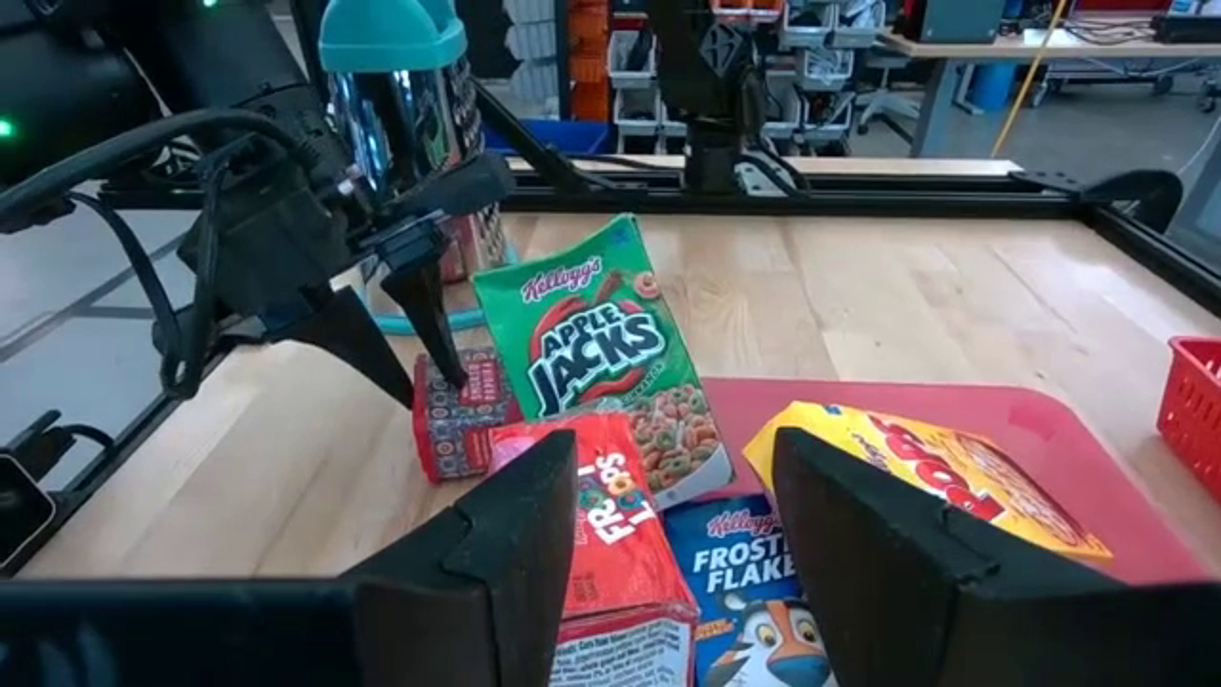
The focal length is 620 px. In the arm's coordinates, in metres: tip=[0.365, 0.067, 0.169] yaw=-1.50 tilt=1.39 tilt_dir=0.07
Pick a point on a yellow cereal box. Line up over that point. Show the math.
Yellow cereal box: at (937, 468)
Where the gripper would land: (665, 660)
Offset right in the picture ≈ 0.113 m
Offset up in the picture ≈ 0.096 m
Picture right, in the arm's axes = (cos(yaw), sin(yaw)) = (cos(-1.50), sin(-1.50)) = (0.071, -0.997)
Picture up, in the arm's axes = (-sin(yaw), cos(yaw)) = (0.997, 0.071)
Move = offset right * picture right + offset up * picture up = 0.113 * (0.071, -0.997) + 0.096 * (0.997, 0.071) = (0.104, -0.106) m
New position = tip + move = (0.365, 0.067) + (0.104, -0.106) = (0.469, -0.039) m
Distance to move = sqrt(0.104^2 + (-0.106)^2) = 0.148 m
Lined up before moving (within 0.02 m)? 0.148 >= 0.02, so no
